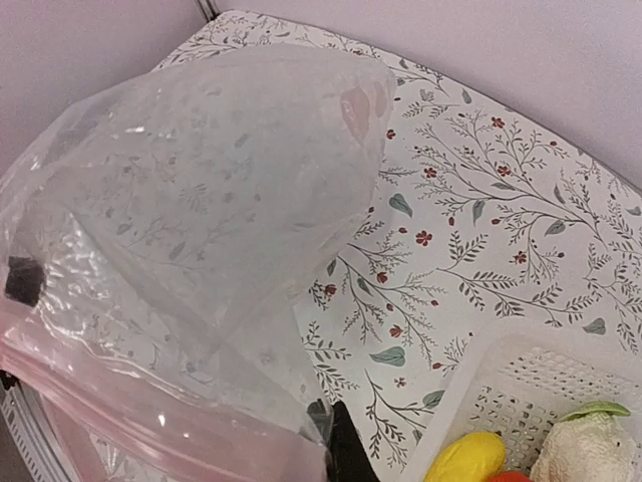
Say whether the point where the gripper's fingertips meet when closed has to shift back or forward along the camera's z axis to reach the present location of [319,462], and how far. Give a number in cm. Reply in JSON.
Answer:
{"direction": "back", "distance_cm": 2.8}

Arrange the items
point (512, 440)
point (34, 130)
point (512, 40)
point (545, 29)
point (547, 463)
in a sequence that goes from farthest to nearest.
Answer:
point (34, 130) → point (512, 40) → point (545, 29) → point (512, 440) → point (547, 463)

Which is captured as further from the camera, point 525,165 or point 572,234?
point 525,165

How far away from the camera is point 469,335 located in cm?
29.9

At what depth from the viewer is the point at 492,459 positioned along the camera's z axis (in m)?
0.21

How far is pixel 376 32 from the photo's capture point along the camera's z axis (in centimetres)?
45.4

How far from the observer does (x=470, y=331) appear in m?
0.30

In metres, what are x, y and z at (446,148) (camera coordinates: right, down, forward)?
(0.148, -0.108, 0.380)

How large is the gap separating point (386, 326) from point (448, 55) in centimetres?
36.6

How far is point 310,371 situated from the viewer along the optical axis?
0.31 m

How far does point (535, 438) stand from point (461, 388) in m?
0.16

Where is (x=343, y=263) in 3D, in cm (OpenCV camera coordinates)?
(2.2, 2.5, 35.0)

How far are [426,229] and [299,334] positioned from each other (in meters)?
0.17

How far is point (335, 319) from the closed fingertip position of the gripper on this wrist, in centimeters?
23.8

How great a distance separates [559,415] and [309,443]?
0.32m

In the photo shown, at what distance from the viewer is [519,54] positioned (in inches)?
12.84

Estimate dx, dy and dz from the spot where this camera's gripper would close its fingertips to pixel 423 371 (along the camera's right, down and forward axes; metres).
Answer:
(0.094, 0.071, 0.202)

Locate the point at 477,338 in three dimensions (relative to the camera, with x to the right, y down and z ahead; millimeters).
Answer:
(103, 66, 204)

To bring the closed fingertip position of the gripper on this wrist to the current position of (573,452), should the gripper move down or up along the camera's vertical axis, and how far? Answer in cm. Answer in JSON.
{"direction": "down", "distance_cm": 11.5}

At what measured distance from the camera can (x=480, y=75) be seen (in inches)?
15.59

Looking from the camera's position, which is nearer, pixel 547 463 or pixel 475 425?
pixel 547 463

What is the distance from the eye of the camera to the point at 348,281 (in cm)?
34.2

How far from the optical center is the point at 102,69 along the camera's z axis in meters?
0.53

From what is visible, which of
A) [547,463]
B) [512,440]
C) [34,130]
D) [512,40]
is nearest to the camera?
[547,463]

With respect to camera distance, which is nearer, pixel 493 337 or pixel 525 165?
pixel 493 337

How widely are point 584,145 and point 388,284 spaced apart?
1.088ft

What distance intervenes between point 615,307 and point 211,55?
72.2 centimetres
